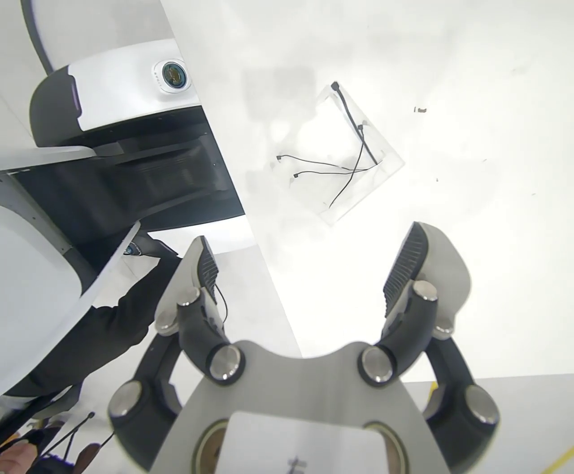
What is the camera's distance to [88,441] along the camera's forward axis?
2.66m

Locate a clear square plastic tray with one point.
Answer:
[368,188]

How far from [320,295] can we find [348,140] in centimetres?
22.7

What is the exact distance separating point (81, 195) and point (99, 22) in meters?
0.71

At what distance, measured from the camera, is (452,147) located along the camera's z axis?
20.8cm

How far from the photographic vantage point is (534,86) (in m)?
0.18

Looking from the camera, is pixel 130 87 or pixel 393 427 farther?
pixel 130 87

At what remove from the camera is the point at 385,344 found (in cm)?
6.5

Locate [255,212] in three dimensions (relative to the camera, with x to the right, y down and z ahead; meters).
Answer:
(-0.062, -0.011, 0.252)

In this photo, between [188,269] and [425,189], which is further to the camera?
[425,189]

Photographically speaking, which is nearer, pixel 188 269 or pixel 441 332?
pixel 441 332

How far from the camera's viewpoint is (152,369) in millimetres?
69

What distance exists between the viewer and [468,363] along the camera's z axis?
0.38 meters

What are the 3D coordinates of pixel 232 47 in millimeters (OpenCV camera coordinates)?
(-64, -154, 178)

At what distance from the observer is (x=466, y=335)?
34.2cm

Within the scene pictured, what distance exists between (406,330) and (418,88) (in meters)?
0.21

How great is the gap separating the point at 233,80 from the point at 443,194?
0.26m

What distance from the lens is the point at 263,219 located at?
0.839 ft
